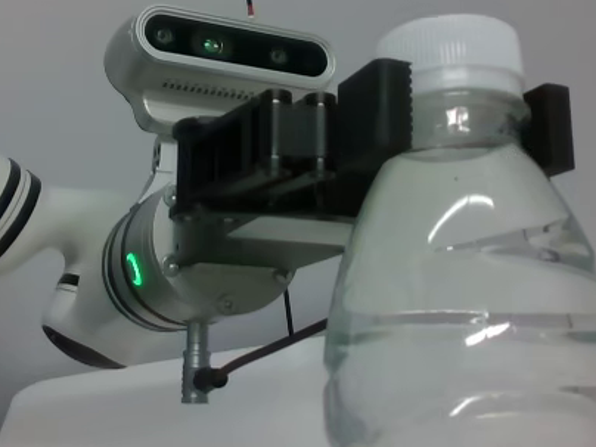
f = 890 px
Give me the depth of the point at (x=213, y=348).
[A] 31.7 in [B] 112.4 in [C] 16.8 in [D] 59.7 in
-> A
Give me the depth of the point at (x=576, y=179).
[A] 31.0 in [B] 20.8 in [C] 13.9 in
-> A
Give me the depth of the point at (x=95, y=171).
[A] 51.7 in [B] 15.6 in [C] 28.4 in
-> C
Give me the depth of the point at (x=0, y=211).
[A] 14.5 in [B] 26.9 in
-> A
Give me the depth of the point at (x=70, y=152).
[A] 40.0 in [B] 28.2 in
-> B
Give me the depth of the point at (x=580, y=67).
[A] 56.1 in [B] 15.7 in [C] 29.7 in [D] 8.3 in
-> C
